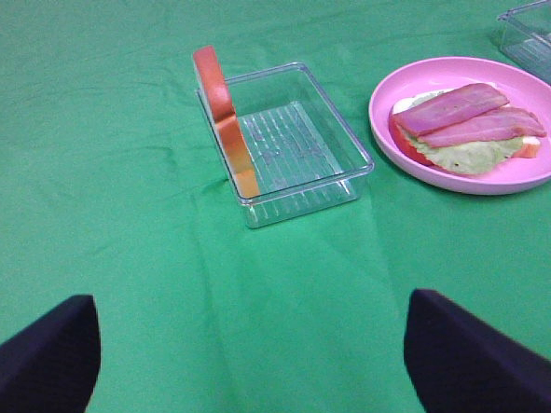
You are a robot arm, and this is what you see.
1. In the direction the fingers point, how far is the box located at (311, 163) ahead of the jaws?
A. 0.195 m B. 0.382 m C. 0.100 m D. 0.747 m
B
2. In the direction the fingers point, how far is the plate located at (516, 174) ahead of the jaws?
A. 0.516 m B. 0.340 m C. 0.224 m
B
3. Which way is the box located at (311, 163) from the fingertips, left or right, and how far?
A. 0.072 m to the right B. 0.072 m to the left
A
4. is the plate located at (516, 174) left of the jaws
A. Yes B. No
B
